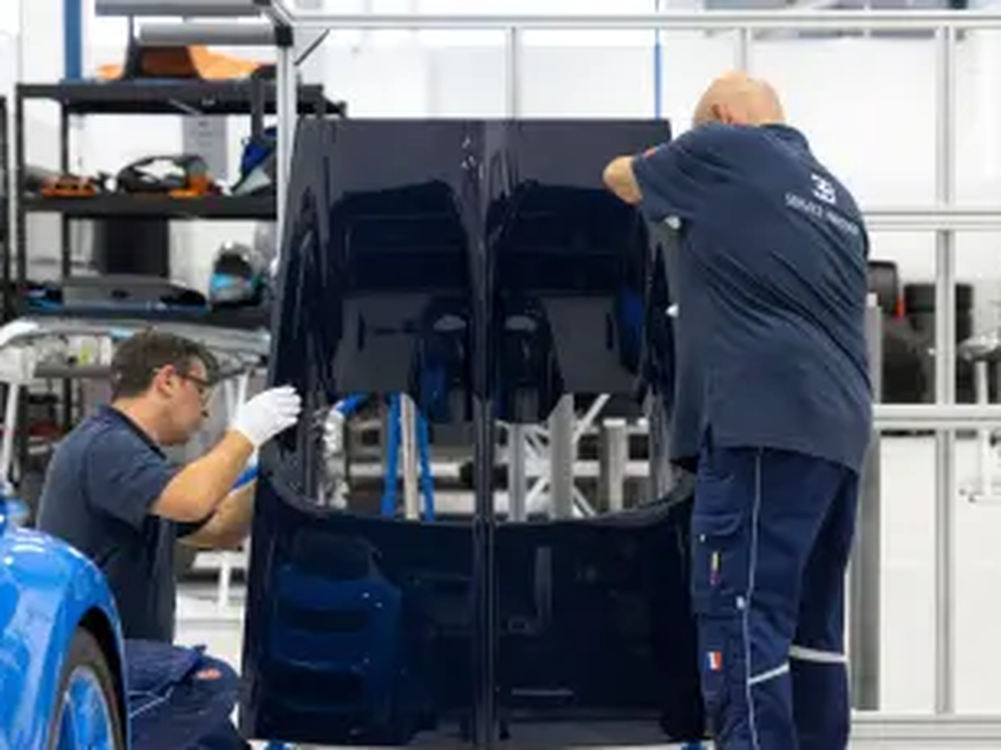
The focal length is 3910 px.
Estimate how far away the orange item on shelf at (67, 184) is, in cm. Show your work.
Edges: (41, 186), (101, 184)
Physical span: about 23.8 cm
Apparent span = sqrt((101 - 41)^2 + (186 - 184)^2) = 60 px
Depth = focal length * physical span / apparent span = 3910 * 23.8 / 60 = 1551.0 cm
